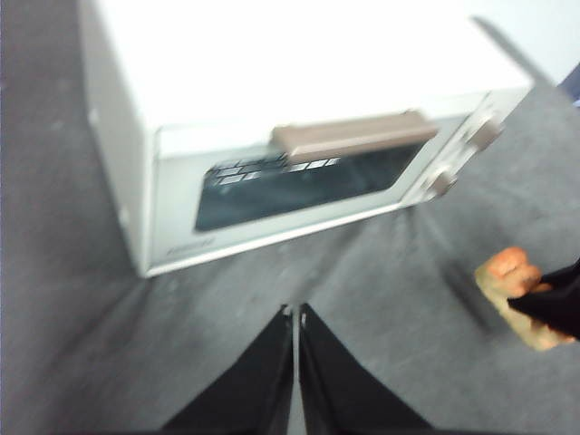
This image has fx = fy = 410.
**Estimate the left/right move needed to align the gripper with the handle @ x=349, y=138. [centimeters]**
From here, 4 centimeters right.

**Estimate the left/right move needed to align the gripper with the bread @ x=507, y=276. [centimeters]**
From here, 21 centimeters right.

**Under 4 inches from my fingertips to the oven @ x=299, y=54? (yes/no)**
no

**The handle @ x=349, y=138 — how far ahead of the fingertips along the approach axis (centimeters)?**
Estimated 17 centimeters.

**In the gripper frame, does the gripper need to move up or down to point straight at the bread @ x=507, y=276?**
It's down in the gripper's frame.

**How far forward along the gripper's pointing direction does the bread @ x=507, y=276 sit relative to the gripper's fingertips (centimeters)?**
Around 25 centimeters to go.

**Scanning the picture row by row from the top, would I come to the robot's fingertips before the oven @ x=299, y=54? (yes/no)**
No.

